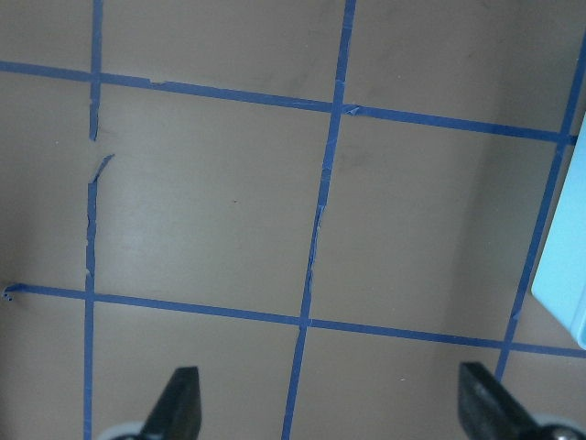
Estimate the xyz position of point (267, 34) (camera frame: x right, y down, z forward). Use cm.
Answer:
(-3.0, -17.9, 41.5)

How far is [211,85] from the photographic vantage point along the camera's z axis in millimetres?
427

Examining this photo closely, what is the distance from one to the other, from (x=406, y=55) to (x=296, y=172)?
0.160 metres

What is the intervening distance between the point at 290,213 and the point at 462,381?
328 mm

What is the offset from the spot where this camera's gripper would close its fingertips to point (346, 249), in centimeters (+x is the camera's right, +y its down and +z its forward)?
(4.2, -2.4, 30.7)

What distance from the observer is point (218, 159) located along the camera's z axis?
444 millimetres

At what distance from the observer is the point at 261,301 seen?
18.97 inches

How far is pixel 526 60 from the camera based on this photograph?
1.376ft

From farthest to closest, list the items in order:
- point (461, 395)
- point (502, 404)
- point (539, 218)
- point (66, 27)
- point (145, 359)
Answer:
point (145, 359), point (539, 218), point (66, 27), point (461, 395), point (502, 404)

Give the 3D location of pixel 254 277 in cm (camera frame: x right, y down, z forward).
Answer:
(-5.0, 6.8, 47.5)

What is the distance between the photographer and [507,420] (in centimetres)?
11.1

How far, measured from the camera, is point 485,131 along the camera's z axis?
0.436m

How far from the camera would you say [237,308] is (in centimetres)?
48.4

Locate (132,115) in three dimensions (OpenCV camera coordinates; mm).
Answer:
(-170, -105, 434)

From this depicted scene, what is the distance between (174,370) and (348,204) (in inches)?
11.30

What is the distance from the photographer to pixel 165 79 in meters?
0.425

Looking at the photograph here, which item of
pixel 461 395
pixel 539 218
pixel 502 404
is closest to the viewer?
pixel 502 404

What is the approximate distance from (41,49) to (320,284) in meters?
0.375

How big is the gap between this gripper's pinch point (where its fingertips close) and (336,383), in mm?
375

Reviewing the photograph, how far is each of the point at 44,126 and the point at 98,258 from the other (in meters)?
0.150

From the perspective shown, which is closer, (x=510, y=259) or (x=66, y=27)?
(x=66, y=27)

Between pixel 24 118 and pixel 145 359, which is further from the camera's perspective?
pixel 145 359

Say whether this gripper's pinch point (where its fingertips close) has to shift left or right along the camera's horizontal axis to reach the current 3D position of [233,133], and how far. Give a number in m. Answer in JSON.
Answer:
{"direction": "left", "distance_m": 0.078}

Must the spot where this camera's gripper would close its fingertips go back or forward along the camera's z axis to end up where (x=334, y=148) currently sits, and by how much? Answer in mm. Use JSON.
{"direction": "forward", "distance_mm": 281}

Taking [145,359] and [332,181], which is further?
[145,359]

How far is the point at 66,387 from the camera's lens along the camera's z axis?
1.676ft

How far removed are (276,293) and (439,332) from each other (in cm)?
19.4
